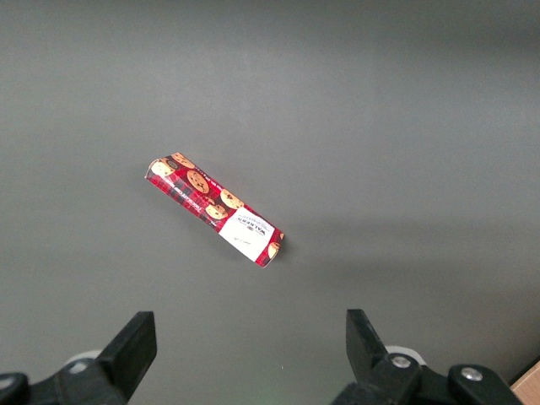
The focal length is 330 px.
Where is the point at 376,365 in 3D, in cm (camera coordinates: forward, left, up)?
(9.8, -3.1, -4.8)

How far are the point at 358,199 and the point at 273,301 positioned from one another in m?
0.244

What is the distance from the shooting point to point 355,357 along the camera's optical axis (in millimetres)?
124

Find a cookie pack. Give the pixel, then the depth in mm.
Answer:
[214,207], 518 mm

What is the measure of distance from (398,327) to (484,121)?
0.403m

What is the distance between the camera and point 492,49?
51.8 cm

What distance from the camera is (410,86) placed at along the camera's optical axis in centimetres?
52.8

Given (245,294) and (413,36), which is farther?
(245,294)

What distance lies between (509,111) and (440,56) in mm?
151

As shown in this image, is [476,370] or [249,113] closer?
[476,370]

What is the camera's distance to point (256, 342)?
2.077ft

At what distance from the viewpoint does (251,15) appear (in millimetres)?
505

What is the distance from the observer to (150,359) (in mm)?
134

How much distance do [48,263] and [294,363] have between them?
0.499 m

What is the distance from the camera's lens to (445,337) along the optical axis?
24.92 inches

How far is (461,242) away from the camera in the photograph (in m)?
0.587

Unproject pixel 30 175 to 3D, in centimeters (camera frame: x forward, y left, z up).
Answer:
(55.8, 41.5, 5.5)

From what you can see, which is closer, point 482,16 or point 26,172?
point 482,16
